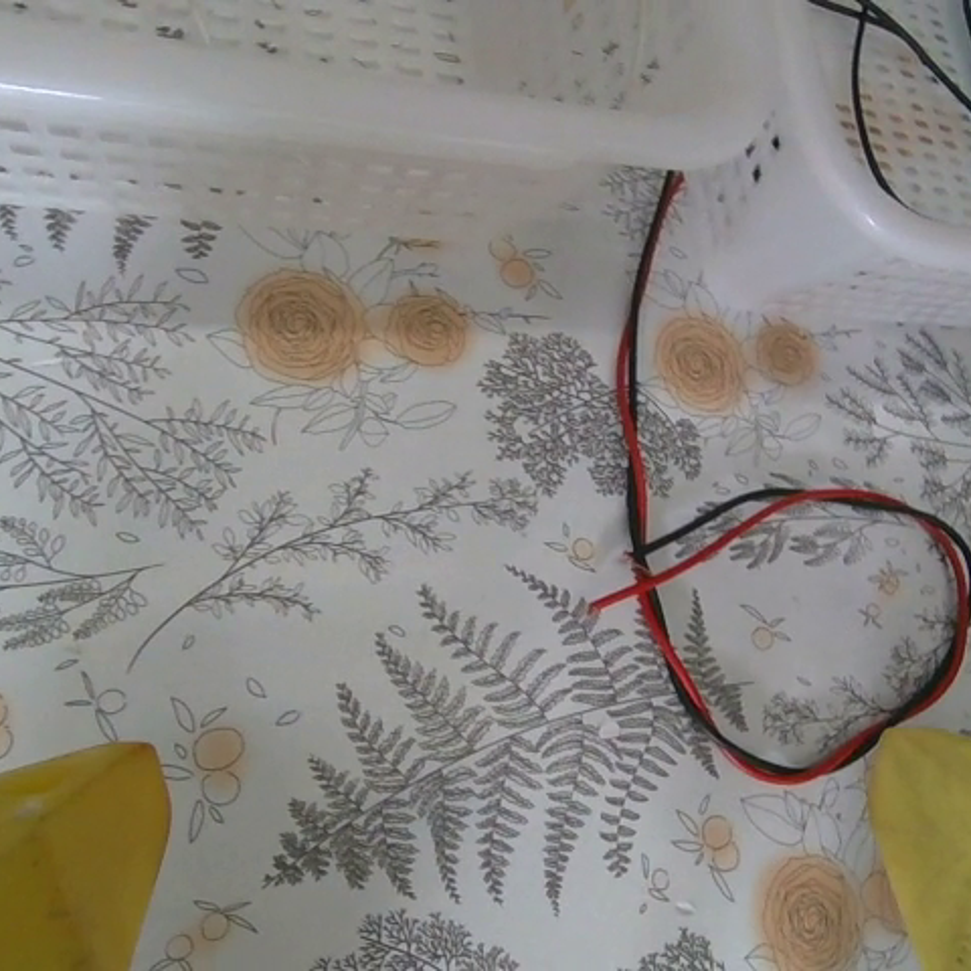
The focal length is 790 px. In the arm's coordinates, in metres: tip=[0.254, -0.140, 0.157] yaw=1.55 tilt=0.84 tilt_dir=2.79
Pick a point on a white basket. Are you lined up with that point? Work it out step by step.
White basket: at (403, 116)
Spot straight below the gripper: (341, 766)
Offset right in the image ≈ -0.012 m (measured in the arm's xy plane; from this camera angle, the point appears right of the landing spot)
Offset up in the image ≈ 0.124 m
Image right, in the arm's axes = (cos(yaw), sin(yaw)) = (cos(1.55), sin(1.55)) = (0.021, 1.000)
Image up, in the arm's axes = (-sin(yaw), cos(yaw)) = (-1.000, 0.021)
Move = offset right * image right + offset up * image up = -0.012 * (0.021, 1.000) + 0.124 * (-1.000, 0.021) = (-0.124, -0.009) m
Goal = tip + move = (0.254, -0.140) + (-0.124, -0.009) = (0.130, -0.149) m
Length of the move = sqrt((-0.124)^2 + (-0.009)^2) = 0.124 m
Lined up (within 0.02 m)? 0.124 >= 0.02, so no
